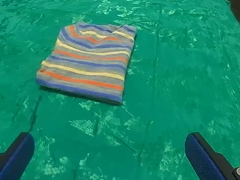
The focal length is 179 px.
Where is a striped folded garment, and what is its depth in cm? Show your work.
Pixel: (88, 63)
Opposite edges: (53, 50), (127, 66)
Apparent size = √((127 - 53)² + (66 - 50)²) = 76 px
True size ≈ 19.6 cm
Distance from the camera = focal length · true size / apparent size = 179 · 19.6 / 76 = 46.2 cm
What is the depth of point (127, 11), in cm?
63.2
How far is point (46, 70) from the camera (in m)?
0.392
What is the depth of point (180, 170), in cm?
28.6
